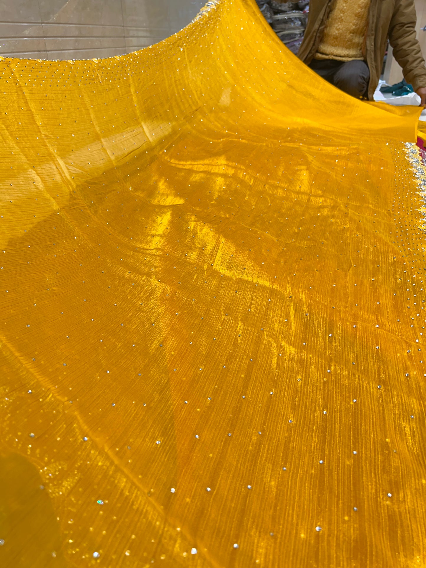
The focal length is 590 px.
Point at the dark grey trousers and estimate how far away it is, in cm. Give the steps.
Location: (344, 75)
Edges: (310, 62), (367, 84)
Size in the image = sqrt((367 - 310)^2 + (84 - 62)^2) = 61 px
Real size: about 33.0 cm
Depth = focal length * real size / size in the image = 590 * 33.0 / 61 = 319.2 cm
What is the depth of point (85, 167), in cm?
207.4
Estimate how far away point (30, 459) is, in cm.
142.0
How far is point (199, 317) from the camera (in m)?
1.70
